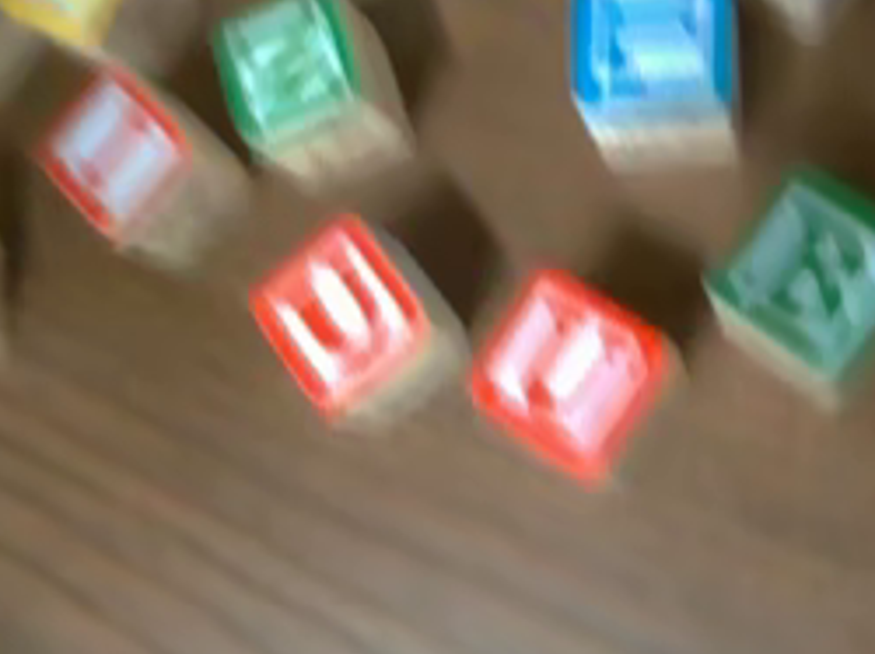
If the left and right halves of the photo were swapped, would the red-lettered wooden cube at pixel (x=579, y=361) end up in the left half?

yes

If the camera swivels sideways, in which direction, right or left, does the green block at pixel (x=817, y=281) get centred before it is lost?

right

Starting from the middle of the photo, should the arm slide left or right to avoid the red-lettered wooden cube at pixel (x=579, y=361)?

left

